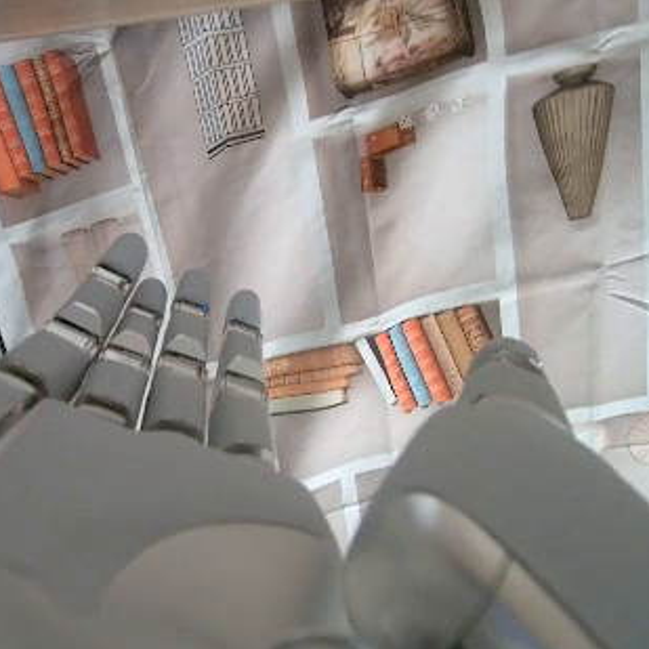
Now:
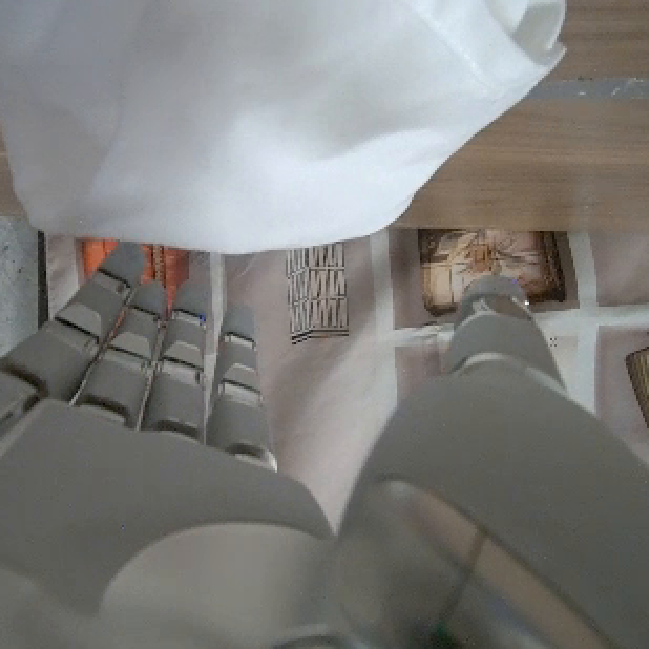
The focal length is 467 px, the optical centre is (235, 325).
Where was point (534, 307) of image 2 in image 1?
[445, 68]
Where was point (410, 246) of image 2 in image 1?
[316, 22]
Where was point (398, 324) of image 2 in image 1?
[312, 114]
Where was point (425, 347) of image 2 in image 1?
[342, 134]
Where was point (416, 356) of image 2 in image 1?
[335, 145]
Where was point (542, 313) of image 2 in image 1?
[453, 73]
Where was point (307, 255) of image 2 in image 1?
[210, 53]
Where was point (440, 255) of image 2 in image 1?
[346, 26]
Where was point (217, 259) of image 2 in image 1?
[111, 71]
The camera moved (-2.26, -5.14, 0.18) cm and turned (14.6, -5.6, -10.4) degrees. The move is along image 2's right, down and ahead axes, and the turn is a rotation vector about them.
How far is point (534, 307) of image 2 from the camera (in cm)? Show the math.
Same point in image 1: (445, 68)
Lens distortion: small, but non-square pixels can throw off triangulation
Estimated depth ≈ 46.5 cm
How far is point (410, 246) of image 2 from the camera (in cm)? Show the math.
Same point in image 1: (316, 22)
Lens distortion: small, but non-square pixels can throw off triangulation
Estimated depth ≈ 48.7 cm
